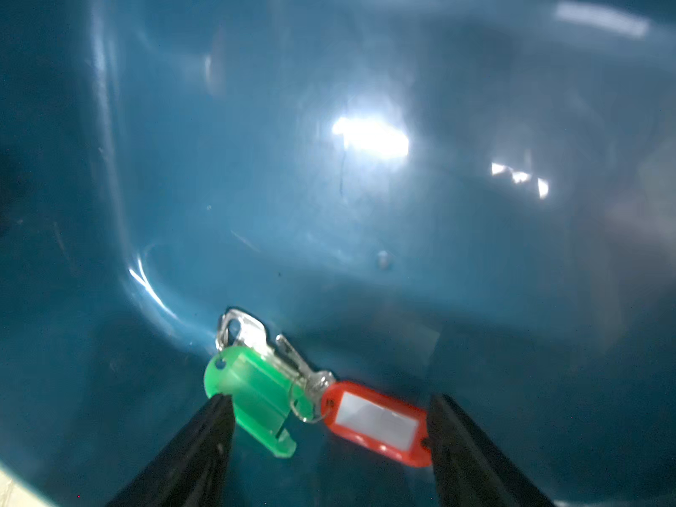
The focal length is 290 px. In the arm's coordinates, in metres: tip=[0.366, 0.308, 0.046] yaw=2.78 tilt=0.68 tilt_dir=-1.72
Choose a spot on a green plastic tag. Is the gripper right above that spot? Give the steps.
Green plastic tag: pixel (248, 391)
Spot straight below the gripper: (337, 400)
Offset right in the picture ≈ -0.032 m
Offset up in the picture ≈ 0.004 m
Picture right, in the arm's axes = (cos(yaw), sin(yaw)) = (cos(2.78), sin(2.78)) = (-0.935, 0.354)
Picture up, in the arm's axes = (-sin(yaw), cos(yaw)) = (-0.354, -0.935)
Move = offset right × picture right + offset up × picture up = -0.032 × (-0.935, 0.354) + 0.004 × (-0.354, -0.935) = (0.029, -0.015) m
Target = tip + move = (0.366, 0.308) + (0.029, -0.015) = (0.395, 0.293) m
Length of the move = √(0.029² + (-0.015)²) = 0.033 m
Lined up (within 0.02 m)? 0.033 ≥ 0.02, so no
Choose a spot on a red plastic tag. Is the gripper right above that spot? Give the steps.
Red plastic tag: pixel (377, 421)
Spot straight below the gripper: (337, 400)
Offset right in the picture ≈ 0.015 m
Offset up in the picture ≈ -0.006 m
Picture right, in the arm's axes = (cos(yaw), sin(yaw)) = (cos(2.78), sin(2.78)) = (-0.935, 0.354)
Picture up, in the arm's axes = (-sin(yaw), cos(yaw)) = (-0.354, -0.935)
Move = offset right × picture right + offset up × picture up = 0.015 × (-0.935, 0.354) + (-0.006) × (-0.354, -0.935) = (-0.012, 0.011) m
Target = tip + move = (0.366, 0.308) + (-0.012, 0.011) = (0.354, 0.319) m
Length of the move = √((-0.012)² + 0.011²) = 0.016 m
Lined up (within 0.02 m)? 0.016 < 0.02, so yes
